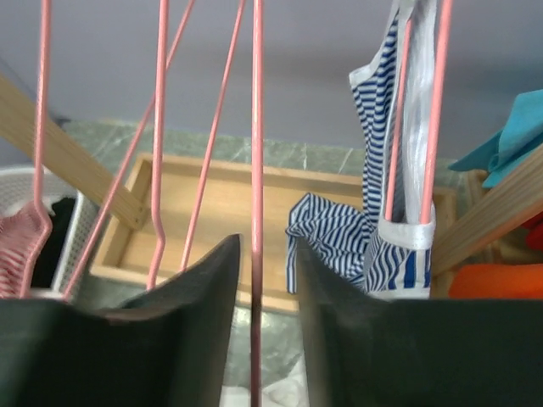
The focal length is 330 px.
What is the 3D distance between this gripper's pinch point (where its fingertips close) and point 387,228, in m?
0.07

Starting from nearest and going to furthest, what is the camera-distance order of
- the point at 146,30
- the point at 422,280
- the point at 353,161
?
the point at 422,280 → the point at 146,30 → the point at 353,161

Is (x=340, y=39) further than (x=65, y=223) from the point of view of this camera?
No

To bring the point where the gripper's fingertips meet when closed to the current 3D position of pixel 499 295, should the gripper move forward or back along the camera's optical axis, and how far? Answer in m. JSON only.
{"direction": "forward", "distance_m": 0.151}

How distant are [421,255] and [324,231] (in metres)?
0.37

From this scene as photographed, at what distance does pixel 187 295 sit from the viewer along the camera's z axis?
0.268 ft

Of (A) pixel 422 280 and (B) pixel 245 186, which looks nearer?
(A) pixel 422 280

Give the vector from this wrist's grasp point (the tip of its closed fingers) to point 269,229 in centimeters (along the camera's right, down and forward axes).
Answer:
(-1.0, 3.1, 44.4)

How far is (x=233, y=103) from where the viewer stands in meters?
0.61

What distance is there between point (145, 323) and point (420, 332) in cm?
3.5

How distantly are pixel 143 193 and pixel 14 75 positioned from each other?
36.1 centimetres

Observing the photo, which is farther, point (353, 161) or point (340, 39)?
point (353, 161)

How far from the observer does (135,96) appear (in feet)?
2.13

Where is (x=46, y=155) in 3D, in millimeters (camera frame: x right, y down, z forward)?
(-271, -54, 386)

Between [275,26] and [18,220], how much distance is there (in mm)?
513

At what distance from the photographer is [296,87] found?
21.67 inches

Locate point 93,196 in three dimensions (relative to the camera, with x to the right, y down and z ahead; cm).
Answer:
(-26.8, -0.8, 48.2)

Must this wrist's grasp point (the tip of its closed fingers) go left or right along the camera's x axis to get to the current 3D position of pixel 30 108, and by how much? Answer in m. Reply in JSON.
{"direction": "left", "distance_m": 0.264}

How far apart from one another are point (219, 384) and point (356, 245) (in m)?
0.41

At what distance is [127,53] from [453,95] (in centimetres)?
52.7

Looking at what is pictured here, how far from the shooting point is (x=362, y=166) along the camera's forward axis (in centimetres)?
63.8

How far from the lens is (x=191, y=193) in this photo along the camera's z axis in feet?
2.08

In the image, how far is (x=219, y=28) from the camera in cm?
47.6

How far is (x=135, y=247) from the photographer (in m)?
0.60

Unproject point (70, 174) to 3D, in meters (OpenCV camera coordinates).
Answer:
(-0.268, -0.035, 0.427)

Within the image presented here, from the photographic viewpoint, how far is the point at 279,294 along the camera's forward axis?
21.31 inches

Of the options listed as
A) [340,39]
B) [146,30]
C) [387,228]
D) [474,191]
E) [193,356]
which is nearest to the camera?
[193,356]
